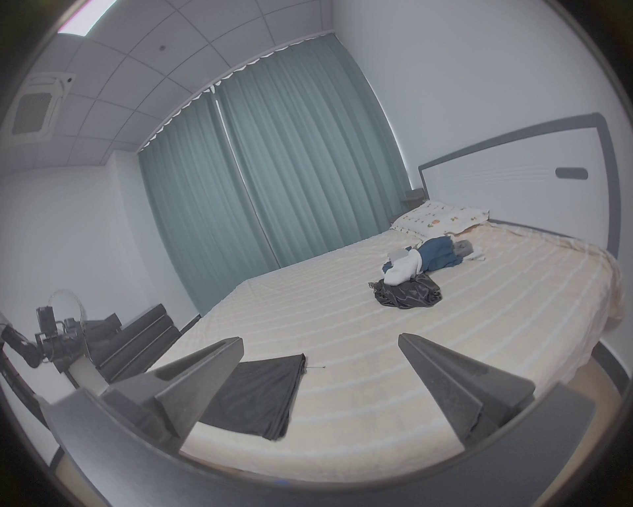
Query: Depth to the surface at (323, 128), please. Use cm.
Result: 153.2 centimeters.
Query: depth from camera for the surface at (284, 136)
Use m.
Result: 1.580 meters.
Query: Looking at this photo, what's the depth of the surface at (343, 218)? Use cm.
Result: 178.3 centimeters.
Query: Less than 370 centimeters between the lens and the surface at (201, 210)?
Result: Yes.
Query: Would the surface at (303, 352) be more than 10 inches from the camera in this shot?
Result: Yes.
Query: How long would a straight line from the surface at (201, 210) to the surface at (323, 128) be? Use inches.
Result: 67.7 inches.
